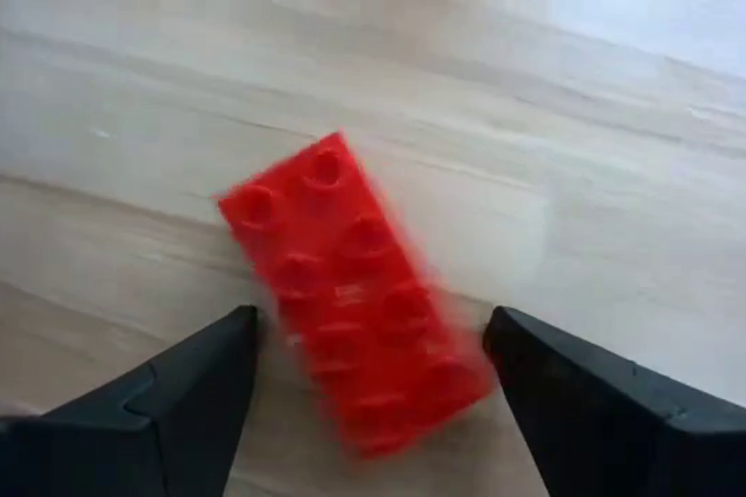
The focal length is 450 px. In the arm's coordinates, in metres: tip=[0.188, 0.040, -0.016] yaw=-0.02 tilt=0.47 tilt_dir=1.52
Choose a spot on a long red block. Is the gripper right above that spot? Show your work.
Long red block: at (359, 329)
Spot straight below the gripper: (383, 330)
Offset right in the image: about -0.007 m
Offset up in the image: about 0.001 m
Image right, in the arm's axes = (cos(yaw), sin(yaw)) = (cos(-0.02), sin(-0.02)) = (1.000, -0.020)
Image up, in the arm's axes = (-sin(yaw), cos(yaw)) = (0.020, 1.000)
Move = offset right * image right + offset up * image up = -0.007 * (1.000, -0.020) + 0.001 * (0.020, 1.000) = (-0.007, 0.001) m
New position = tip + move = (0.188, 0.040) + (-0.007, 0.001) = (0.181, 0.041) m
Distance to move = sqrt((-0.007)^2 + 0.001^2) = 0.007 m
Lined up (within 0.02 m)? 0.007 < 0.02, so yes
